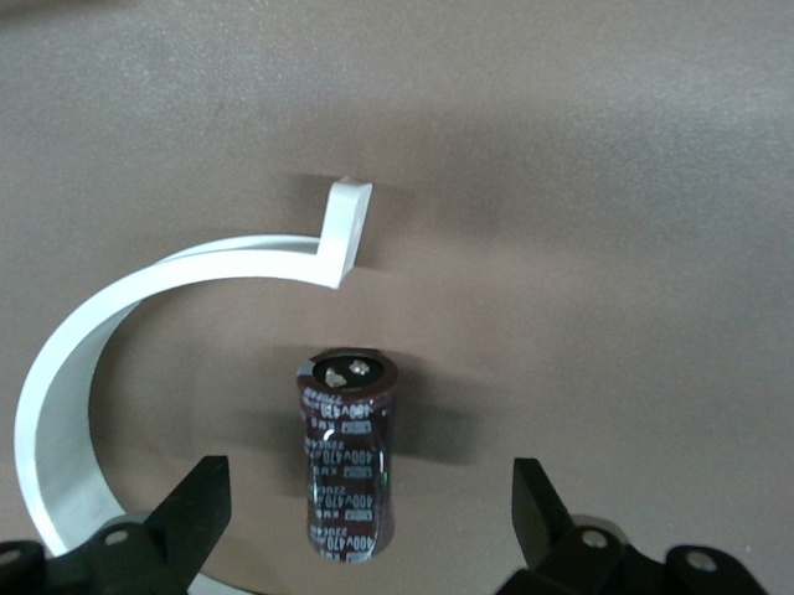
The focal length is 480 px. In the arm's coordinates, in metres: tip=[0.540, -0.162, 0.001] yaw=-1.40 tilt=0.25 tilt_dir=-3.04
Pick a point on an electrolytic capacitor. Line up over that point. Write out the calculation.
Electrolytic capacitor: at (347, 455)
Where the gripper would land: (370, 484)
Gap right in the image ≈ -0.003 m
Gap up in the image ≈ 0.027 m
Image right, in the arm's axes = (cos(yaw), sin(yaw)) = (cos(-1.40), sin(-1.40)) = (0.170, -0.985)
Image up, in the arm's axes = (-sin(yaw), cos(yaw)) = (0.985, 0.170)
Move = gap right × image right + gap up × image up = -0.003 × (0.170, -0.985) + 0.027 × (0.985, 0.170) = (0.026, 0.008) m
Target = tip + move = (0.540, -0.162) + (0.026, 0.008) = (0.566, -0.154) m
Distance to move = √(0.026² + 0.008²) = 0.027 m
Already lined up (within 0.02 m)? 0.027 ≥ 0.02, so no
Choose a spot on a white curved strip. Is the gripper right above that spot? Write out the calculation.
White curved strip: at (111, 322)
Where the gripper would land: (370, 484)
Gap right in the image ≈ -0.072 m
Gap up in the image ≈ 0.063 m
Image right, in the arm's axes = (cos(yaw), sin(yaw)) = (cos(-1.40), sin(-1.40)) = (0.170, -0.985)
Image up, in the arm's axes = (-sin(yaw), cos(yaw)) = (0.985, 0.170)
Move = gap right × image right + gap up × image up = -0.072 × (0.170, -0.985) + 0.063 × (0.985, 0.170) = (0.050, 0.082) m
Target = tip + move = (0.540, -0.162) + (0.050, 0.082) = (0.590, -0.080) m
Distance to move = √(0.050² + 0.082²) = 0.096 m
Lined up (within 0.02 m)? 0.096 ≥ 0.02, so no
